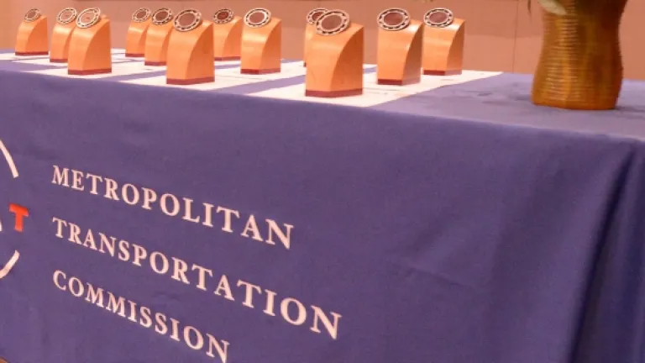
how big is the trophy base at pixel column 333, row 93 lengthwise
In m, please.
0.12
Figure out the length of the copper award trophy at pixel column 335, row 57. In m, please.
0.19
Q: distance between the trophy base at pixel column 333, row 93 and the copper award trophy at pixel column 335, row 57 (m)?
0.09
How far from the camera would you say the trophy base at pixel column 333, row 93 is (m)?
1.99
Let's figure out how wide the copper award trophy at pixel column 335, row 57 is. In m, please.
0.12
